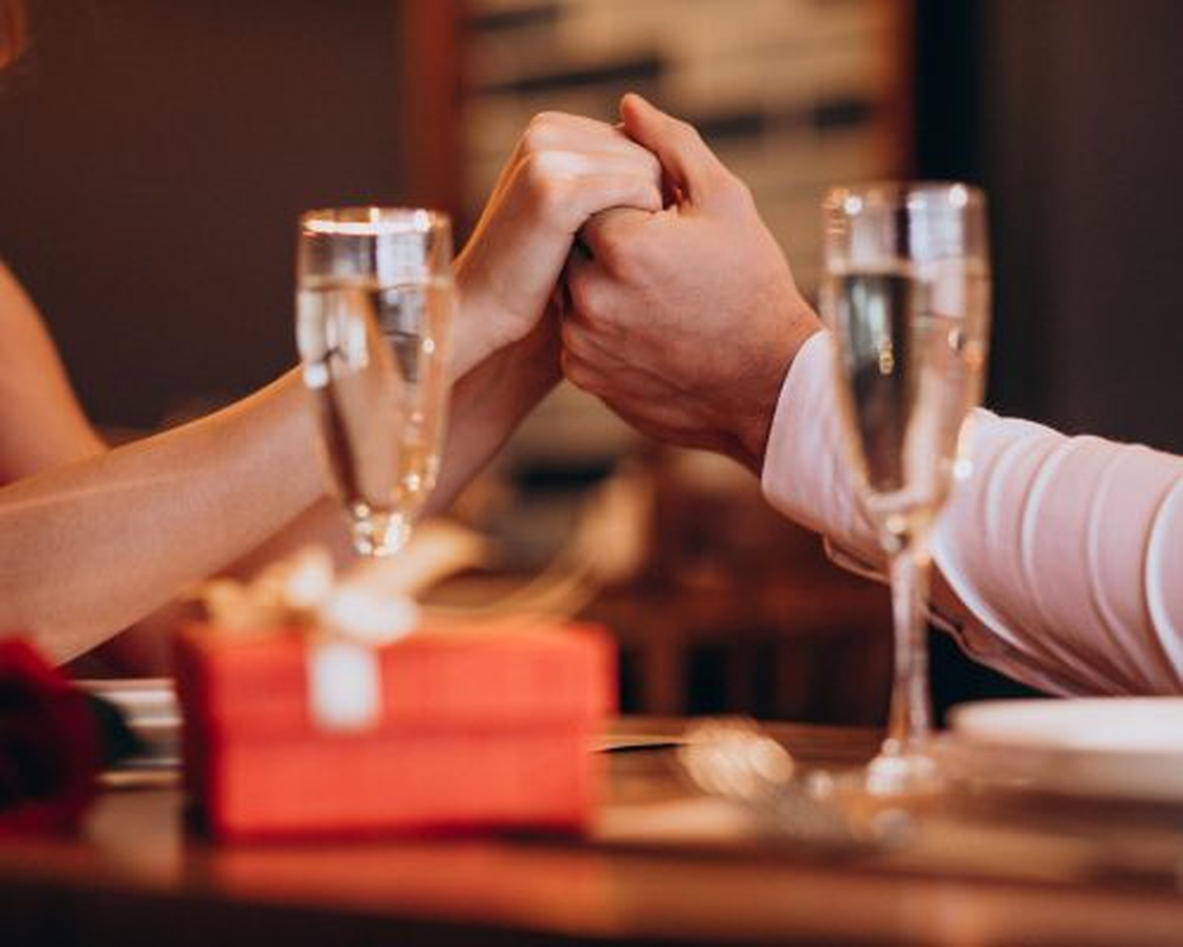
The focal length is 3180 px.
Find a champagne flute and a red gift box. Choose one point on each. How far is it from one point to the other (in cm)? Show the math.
Champagne flute: at (907, 401), depth ≈ 105.1 cm
Red gift box: at (412, 744), depth ≈ 93.4 cm
Difference across the image ≈ 18.8 cm
Depth difference = 105.1 − 93.4 = 11.7 cm
Straight-line distance = √(difference across the image² + depth difference²) = √(18.8² + 11.7²) = 22.1 cm
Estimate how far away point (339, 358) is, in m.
1.07
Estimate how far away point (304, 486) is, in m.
1.45
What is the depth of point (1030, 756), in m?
0.97
